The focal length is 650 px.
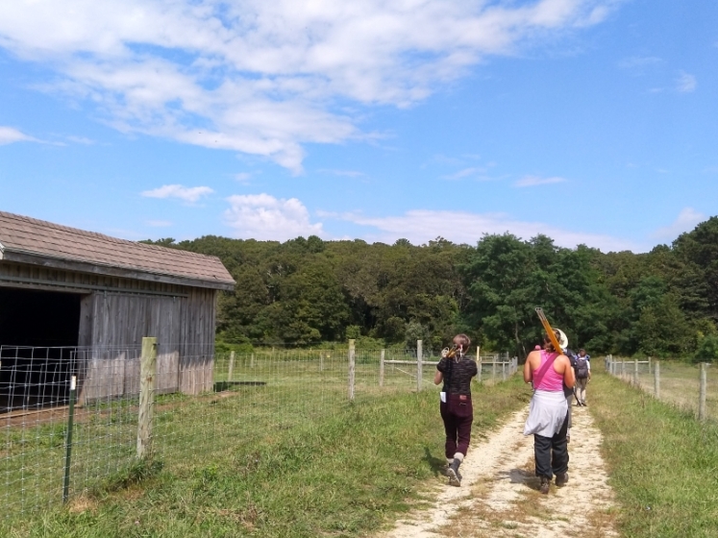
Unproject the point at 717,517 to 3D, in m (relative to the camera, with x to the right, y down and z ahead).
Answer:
(3.32, 2.30, 5.97)

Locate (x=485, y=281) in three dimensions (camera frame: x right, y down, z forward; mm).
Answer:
(10834, 1032, 55438)

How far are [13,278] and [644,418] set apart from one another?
41.2 feet

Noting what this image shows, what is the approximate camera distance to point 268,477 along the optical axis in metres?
7.11

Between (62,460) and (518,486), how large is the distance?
575 centimetres

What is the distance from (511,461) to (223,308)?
201ft

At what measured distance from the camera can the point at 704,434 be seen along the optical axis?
33.9ft

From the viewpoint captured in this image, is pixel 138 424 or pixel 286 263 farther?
pixel 286 263

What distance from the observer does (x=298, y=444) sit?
8522mm

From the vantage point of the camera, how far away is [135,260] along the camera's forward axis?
15.6m

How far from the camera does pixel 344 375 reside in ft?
73.1

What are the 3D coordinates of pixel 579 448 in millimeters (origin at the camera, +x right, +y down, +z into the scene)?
(3536, 2880, 10400)

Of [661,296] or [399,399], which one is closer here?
[399,399]

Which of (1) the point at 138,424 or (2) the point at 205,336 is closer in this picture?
(1) the point at 138,424

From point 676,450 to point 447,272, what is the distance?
204ft

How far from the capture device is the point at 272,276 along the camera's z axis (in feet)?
239

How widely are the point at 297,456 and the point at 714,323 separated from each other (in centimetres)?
6324

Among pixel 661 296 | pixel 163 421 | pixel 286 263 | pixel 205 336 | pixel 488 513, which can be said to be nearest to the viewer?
pixel 488 513

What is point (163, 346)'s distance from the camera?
1641 cm

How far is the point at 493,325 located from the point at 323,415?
4128 cm

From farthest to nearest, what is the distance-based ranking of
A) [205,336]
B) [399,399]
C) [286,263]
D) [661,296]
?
[286,263] > [661,296] > [205,336] > [399,399]

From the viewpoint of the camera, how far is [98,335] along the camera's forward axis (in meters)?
14.5

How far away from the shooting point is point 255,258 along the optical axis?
79.6m
